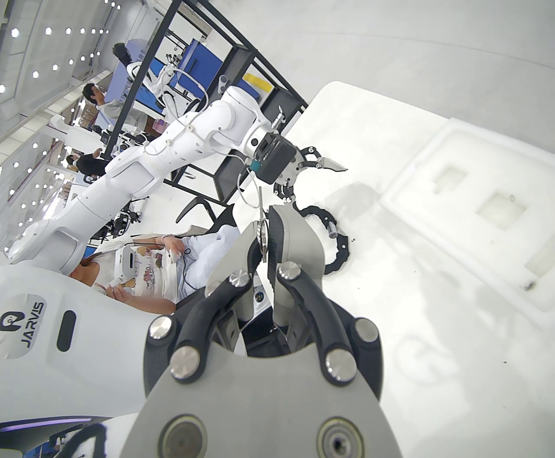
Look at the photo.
Prompt: distance camera the small metal key located at <261, 231>
(in m) A rough figure will do. Leave out the unit.
Response: 0.12

Prompt: distance camera the spot at <423, 112>
(in m) A rough figure will do. Leave out the unit.
Response: 0.44

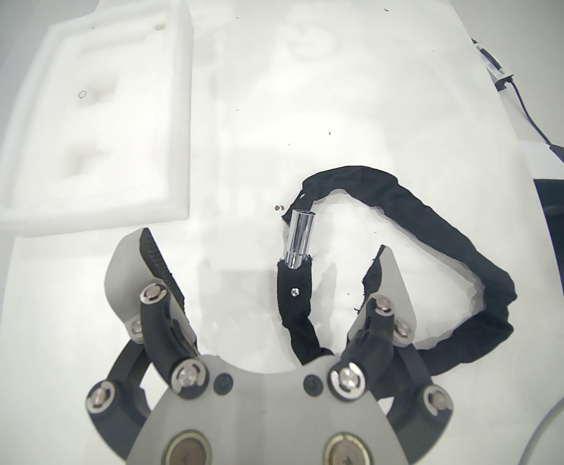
Prompt: distance camera the spot at <462, 299>
(in m) A rough figure will do. Leave out the unit.
Response: 0.19

Prompt: distance camera the spot at <64, 211>
(in m) A rough figure will do. Leave out the unit.
Response: 0.18

